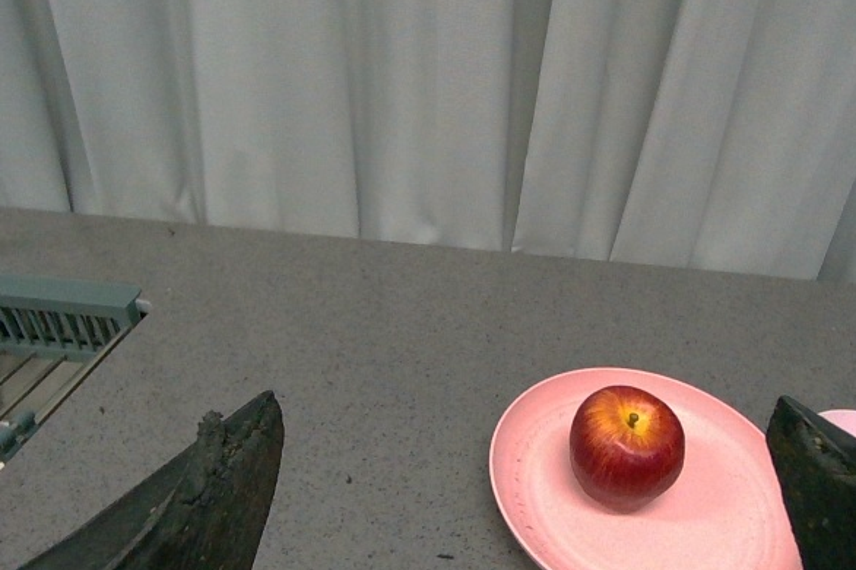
Looking at the image, how far left or right of the fingertips is the plate at pixel (706,557)? Roughly is fine. Use a full sentence.
=> Laterally, the plate at pixel (706,557) lies away from the gripper tips by 0.15 metres right.
Based on the wrist camera, what up or down move of the end effector aligns it with the plate at pixel (706,557)? Roughly is fine. Use a full sentence.
=> In the tool frame, the up-or-down offset from the tool line to the plate at pixel (706,557) is 0.28 metres down.
What is the depth gap between the gripper fingertips and the apple at pixel (628,436), along the approach direction only? Roughly is fine. Use a full sentence.
=> Ignoring sideways offset, the apple at pixel (628,436) is ahead of the fingertips along the gripper's axis by 0.22 metres.
What vertical offset, in the gripper frame, lies between the apple at pixel (628,436) and the gripper's approach axis? Roughly is fine. Use a full sentence.
=> According to the wrist camera, the apple at pixel (628,436) sits relative to the claw's center line at 0.20 metres down.
How far to the side of the end effector does the apple at pixel (628,436) lie? Roughly is fine. Use a full sentence.
=> To be in line with the apple at pixel (628,436), the fingertips should slide 0.10 metres right.
